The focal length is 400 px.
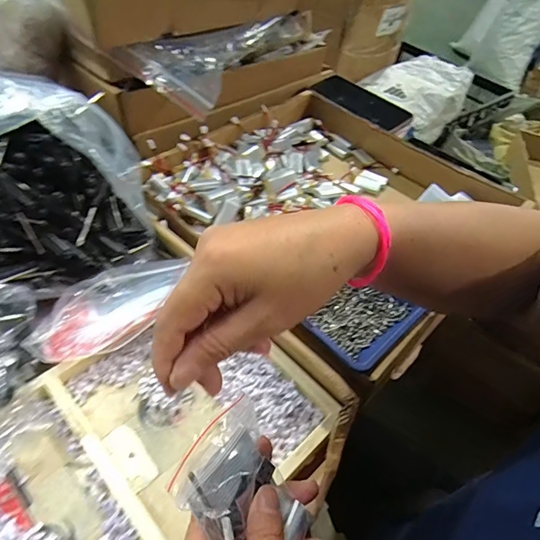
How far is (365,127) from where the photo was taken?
1.963 feet

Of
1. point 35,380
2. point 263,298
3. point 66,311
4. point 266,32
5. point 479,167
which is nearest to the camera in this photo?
point 263,298

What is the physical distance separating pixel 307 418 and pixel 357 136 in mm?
445

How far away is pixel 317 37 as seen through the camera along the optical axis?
65.7cm

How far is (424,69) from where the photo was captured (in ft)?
4.255

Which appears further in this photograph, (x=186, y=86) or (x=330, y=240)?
(x=186, y=86)

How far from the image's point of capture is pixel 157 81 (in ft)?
1.529

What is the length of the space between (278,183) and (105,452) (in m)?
0.365

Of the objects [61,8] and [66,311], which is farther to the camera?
[61,8]

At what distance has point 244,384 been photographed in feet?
1.148

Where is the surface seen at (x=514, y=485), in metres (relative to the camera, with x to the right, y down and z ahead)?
(0.144, 0.127, 0.235)

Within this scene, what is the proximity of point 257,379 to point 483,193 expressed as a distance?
386 millimetres

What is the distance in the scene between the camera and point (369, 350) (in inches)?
14.47

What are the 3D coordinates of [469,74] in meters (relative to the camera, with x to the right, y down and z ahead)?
(0.651, -0.637, 1.300)

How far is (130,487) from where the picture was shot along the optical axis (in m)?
0.290

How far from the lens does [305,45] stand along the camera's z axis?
674mm

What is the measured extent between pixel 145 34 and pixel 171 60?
0.039 meters

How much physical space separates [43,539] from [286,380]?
206mm

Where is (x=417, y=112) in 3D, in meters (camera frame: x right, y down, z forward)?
(0.467, -0.501, 1.266)

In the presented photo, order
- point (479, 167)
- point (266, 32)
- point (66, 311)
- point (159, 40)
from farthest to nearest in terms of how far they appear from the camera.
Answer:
point (479, 167) → point (266, 32) → point (159, 40) → point (66, 311)

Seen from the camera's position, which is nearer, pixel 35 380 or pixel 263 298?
pixel 263 298

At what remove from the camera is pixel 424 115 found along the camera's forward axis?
50.44 inches

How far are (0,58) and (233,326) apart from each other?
500 mm
